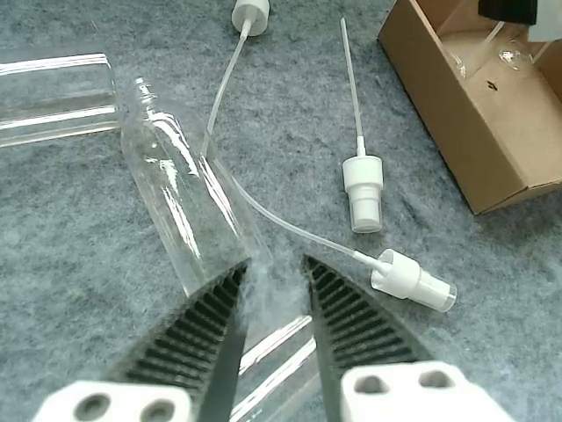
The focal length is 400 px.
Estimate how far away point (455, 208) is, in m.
0.255
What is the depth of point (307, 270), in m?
0.126
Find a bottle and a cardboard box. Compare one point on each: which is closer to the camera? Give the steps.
Bottle: pixel (202, 217), depth ≈ 20.8 cm
Cardboard box: pixel (498, 136), depth ≈ 22.9 cm
Comparison: 20.8 < 22.9
Closer: bottle
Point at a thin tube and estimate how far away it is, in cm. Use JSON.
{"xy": [344, 28], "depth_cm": 29.2}
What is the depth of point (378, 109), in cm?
27.1
